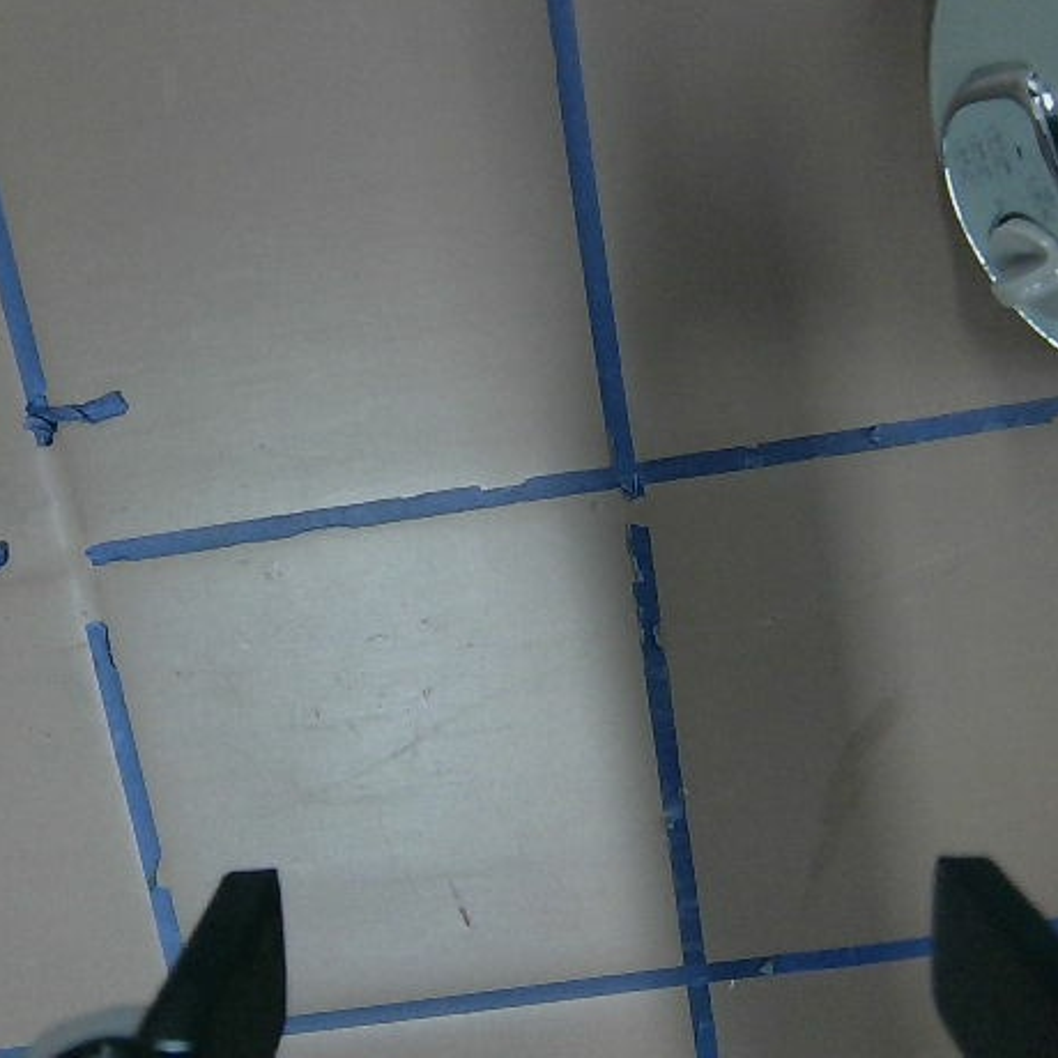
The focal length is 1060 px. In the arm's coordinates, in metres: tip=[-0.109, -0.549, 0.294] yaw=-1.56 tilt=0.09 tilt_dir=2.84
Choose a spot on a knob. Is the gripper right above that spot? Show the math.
Knob: at (1040, 281)
Spot straight below the gripper: (565, 510)
Offset right in the picture ≈ 0.154 m
Offset up in the picture ≈ 0.092 m
Picture right, in the arm's axes = (cos(yaw), sin(yaw)) = (cos(-1.56), sin(-1.56)) = (0.011, -1.000)
Picture up, in the arm's axes = (-sin(yaw), cos(yaw)) = (1.000, 0.011)
Move = offset right * picture right + offset up * picture up = 0.154 * (0.011, -1.000) + 0.092 * (1.000, 0.011) = (0.094, -0.153) m
Target = tip + move = (-0.109, -0.549) + (0.094, -0.153) = (-0.015, -0.702) m
Distance to move = sqrt(0.094^2 + (-0.153)^2) = 0.180 m
Lined up (within 0.02 m)? 0.180 >= 0.02, so no
